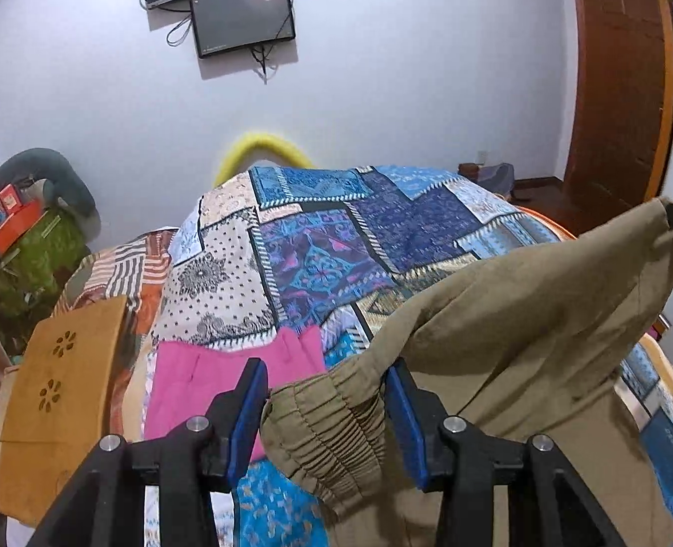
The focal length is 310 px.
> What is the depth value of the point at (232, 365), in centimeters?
About 39.3 centimeters.
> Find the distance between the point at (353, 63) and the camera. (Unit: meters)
About 1.140 meters.
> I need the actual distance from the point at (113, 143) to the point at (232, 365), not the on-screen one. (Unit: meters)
About 1.262 meters.
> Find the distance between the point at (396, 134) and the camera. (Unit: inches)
About 55.9 inches.
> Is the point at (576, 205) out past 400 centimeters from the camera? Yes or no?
No.
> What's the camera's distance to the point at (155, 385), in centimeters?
About 35.0 centimeters.
